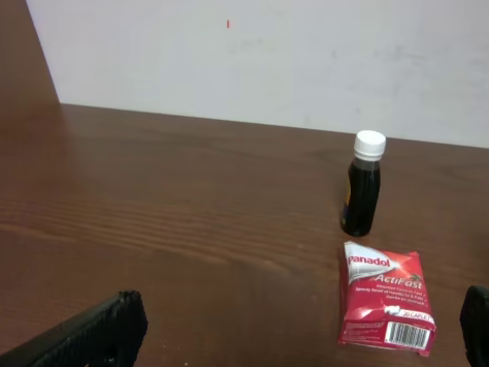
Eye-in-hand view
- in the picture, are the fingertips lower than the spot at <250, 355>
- no
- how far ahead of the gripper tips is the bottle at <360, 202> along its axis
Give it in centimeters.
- 23.3 cm
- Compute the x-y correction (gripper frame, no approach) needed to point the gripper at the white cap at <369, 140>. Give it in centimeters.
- 7.1 cm to the right and 2.8 cm down
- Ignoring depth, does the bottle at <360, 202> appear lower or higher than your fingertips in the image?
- higher
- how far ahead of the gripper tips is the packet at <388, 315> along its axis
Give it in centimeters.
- 11.1 cm
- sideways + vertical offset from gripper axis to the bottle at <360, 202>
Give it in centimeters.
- 6.7 cm to the right and 9.4 cm down
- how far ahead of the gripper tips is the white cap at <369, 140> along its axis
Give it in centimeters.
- 23.6 cm
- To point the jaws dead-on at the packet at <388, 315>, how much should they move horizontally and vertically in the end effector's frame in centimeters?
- 7.0 cm to the right and 12.3 cm down
